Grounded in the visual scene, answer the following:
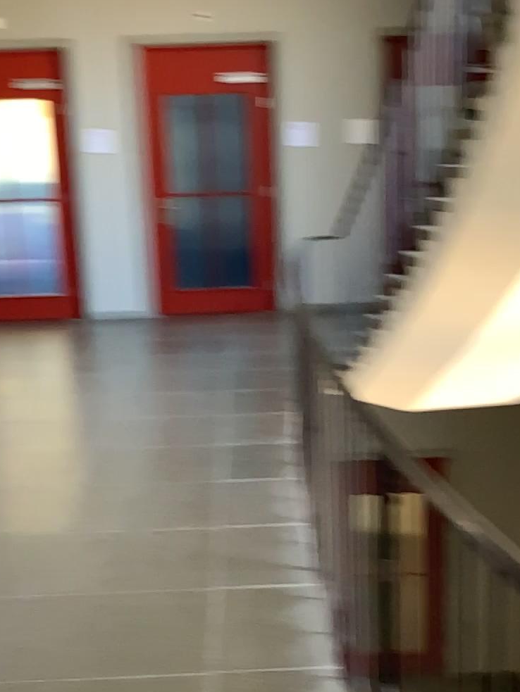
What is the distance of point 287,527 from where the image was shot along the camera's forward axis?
456 cm

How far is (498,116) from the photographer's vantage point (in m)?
4.17

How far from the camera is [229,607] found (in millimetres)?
3860

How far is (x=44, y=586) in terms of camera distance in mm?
4087
